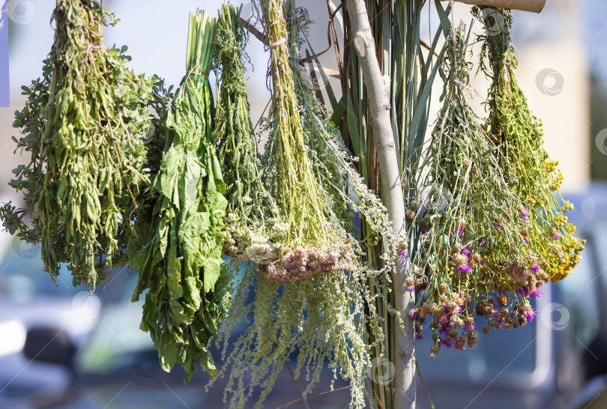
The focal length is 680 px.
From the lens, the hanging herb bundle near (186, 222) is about 75.6 centimeters away.
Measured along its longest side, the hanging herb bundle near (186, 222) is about 42.0 centimeters.
